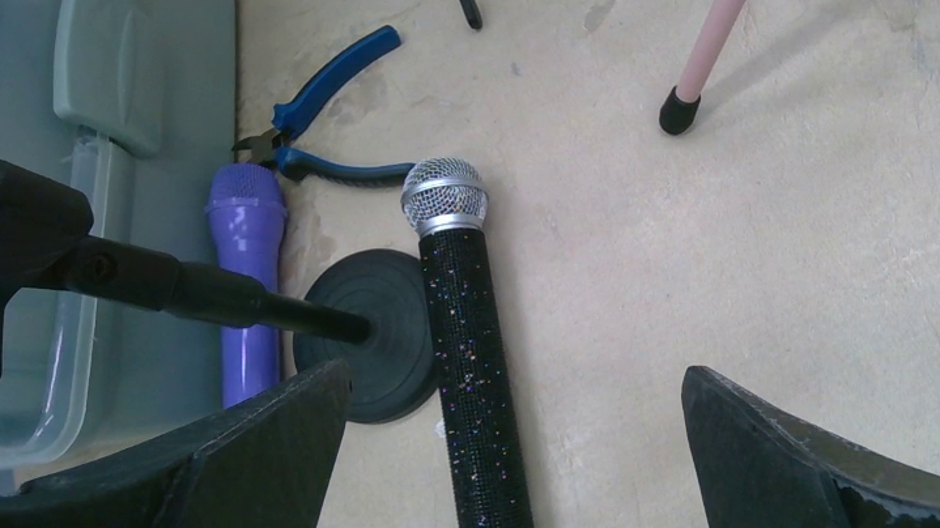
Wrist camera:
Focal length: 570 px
does the gripper need to shift left to line up with the black-silver microphone @ (472, 370)
Yes.
From the fingertips, how far forward (along the gripper axis) is the black-silver microphone @ (472, 370)? Give it in centimetres.
About 8.4 centimeters.
